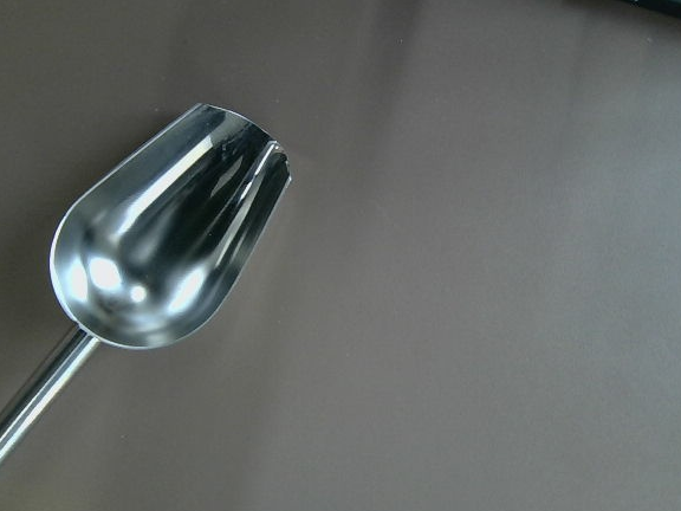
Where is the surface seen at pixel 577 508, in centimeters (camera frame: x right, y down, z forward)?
(14.4, 15.3, 33.5)

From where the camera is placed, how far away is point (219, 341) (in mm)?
336

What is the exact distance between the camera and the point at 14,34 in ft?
1.087

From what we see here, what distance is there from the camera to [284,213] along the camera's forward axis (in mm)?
332

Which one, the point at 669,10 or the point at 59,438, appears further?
the point at 59,438

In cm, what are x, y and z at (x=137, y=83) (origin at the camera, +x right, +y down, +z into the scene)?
(-12.4, -10.5, 33.1)

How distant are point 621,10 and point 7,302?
41.2 cm

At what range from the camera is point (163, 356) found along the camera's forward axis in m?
0.338

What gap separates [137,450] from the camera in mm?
341

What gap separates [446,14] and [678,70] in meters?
0.141

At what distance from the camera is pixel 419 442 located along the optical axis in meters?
0.336

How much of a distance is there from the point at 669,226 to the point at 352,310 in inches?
7.70

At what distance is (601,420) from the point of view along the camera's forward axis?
13.09 inches

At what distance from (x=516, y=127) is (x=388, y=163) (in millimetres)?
79

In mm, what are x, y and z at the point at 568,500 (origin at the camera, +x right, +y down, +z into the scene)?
(138, 149, 335)

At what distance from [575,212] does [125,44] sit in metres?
0.290

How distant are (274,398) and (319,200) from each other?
124mm

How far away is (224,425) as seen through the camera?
0.339 m

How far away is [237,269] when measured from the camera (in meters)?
0.312
